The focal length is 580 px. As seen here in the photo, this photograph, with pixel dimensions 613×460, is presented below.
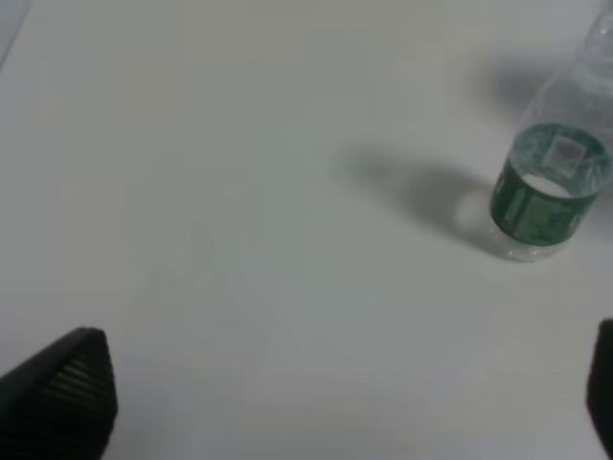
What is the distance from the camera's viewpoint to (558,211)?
33.0 centimetres

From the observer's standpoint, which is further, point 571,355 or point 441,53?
point 441,53

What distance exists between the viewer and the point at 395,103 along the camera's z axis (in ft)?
1.598

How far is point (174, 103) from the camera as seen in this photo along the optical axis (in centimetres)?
48.8

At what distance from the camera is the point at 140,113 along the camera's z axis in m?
0.480

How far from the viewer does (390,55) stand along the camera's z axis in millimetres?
526

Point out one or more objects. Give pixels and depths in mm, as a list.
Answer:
- bottle [547, 187]: 322 mm

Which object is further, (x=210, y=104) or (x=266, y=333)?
(x=210, y=104)

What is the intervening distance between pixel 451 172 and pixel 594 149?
155 mm

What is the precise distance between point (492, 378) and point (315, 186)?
0.182m

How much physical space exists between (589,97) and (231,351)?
0.779 feet

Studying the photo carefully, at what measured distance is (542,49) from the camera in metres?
0.531

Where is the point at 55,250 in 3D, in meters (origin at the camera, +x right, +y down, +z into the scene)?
(-0.173, 0.011, 0.394)

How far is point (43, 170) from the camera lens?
44.0 centimetres

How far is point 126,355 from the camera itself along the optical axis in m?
0.348

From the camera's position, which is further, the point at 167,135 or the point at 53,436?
the point at 167,135

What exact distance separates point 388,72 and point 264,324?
266mm

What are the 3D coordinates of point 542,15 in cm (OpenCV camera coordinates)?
(22.2, -21.0, 56.4)
